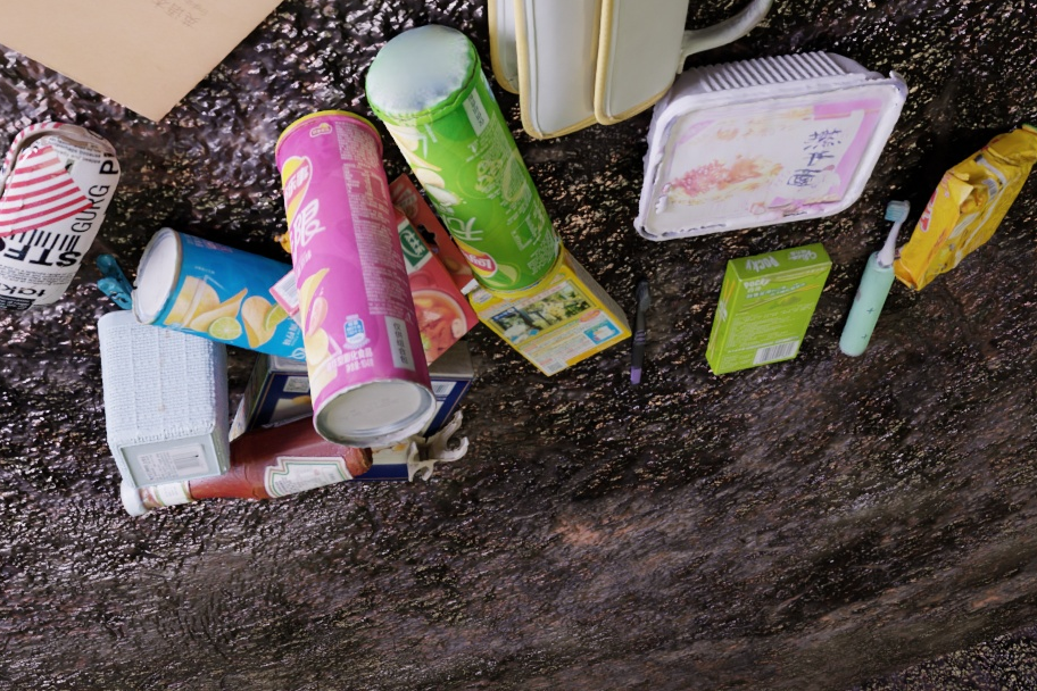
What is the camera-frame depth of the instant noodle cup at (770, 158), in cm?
73.1
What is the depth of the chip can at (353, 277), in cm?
63.5
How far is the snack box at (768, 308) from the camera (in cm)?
95.4
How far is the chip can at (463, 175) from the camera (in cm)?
69.1
